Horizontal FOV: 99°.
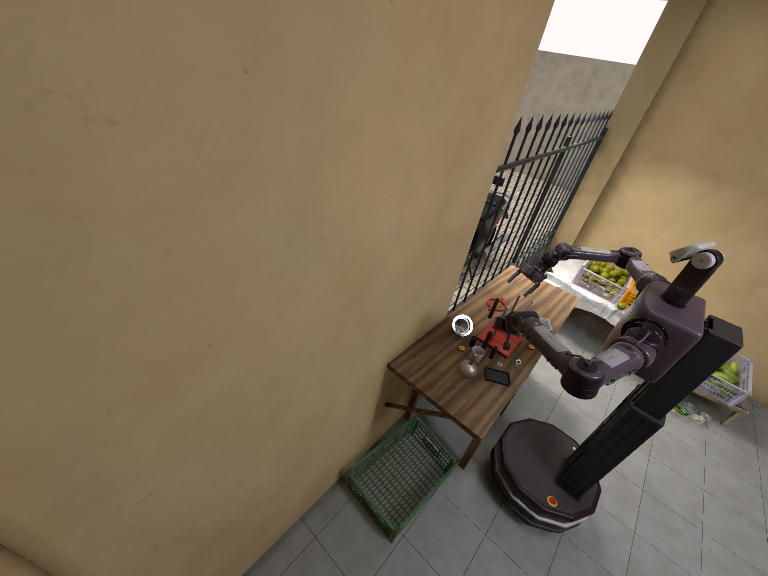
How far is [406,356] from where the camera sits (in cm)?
150.9

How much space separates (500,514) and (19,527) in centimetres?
190.0

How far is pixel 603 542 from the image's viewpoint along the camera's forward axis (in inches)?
67.73

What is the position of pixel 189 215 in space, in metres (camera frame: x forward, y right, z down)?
(0.510, -0.301, -0.112)

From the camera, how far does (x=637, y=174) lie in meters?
2.67

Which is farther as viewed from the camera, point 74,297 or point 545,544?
point 545,544

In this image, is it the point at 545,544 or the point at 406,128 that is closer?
the point at 406,128

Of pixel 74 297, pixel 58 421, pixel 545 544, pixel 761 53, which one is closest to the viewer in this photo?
pixel 74 297

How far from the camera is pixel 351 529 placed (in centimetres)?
160.7

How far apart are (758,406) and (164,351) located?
161.12 inches

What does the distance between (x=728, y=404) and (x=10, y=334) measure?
11.666 ft

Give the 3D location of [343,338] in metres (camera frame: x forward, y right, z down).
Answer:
(1.060, -0.130, 0.162)

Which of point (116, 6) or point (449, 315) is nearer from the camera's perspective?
point (116, 6)

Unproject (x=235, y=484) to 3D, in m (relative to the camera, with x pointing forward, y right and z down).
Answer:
(1.006, -0.453, 0.599)

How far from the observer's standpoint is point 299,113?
1.849 feet

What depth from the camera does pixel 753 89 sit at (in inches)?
83.93

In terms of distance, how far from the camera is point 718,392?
7.683 ft

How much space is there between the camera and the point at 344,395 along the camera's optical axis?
1.29 meters

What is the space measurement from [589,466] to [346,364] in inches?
49.18

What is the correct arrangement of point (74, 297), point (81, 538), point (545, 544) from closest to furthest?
point (74, 297), point (81, 538), point (545, 544)

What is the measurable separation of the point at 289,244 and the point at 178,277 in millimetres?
217

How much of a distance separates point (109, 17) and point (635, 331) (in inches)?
53.28

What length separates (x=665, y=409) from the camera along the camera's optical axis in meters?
1.22
